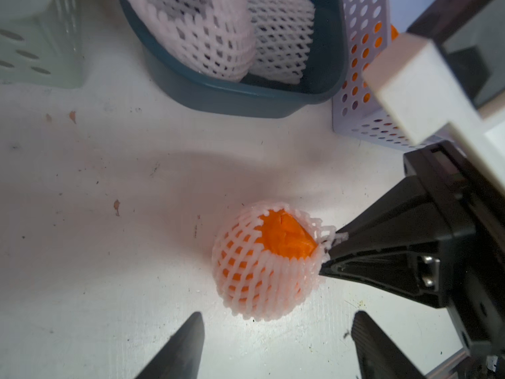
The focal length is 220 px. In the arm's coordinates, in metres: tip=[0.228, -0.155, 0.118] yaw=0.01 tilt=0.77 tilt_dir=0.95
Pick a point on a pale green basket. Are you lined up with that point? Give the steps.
Pale green basket: pixel (17, 38)
Spot straight below the gripper: (243, 299)
Offset right in the image ≈ -0.108 m
Offset up in the image ≈ 0.121 m
Image right, in the arm's axes = (cos(yaw), sin(yaw)) = (cos(0.01), sin(0.01)) = (1.000, 0.010)
Image up, in the arm's axes = (-sin(yaw), cos(yaw)) = (-0.010, 1.000)
Move = offset right · image right + offset up · image up = -0.108 · (1.000, 0.010) + 0.121 · (-0.010, 1.000) = (-0.109, 0.120) m
Target = tip + move = (0.228, -0.155) + (-0.109, 0.120) = (0.119, -0.035) m
Distance to move = √((-0.109)² + 0.120²) = 0.162 m
Lined up (within 0.02 m)? 0.162 ≥ 0.02, so no
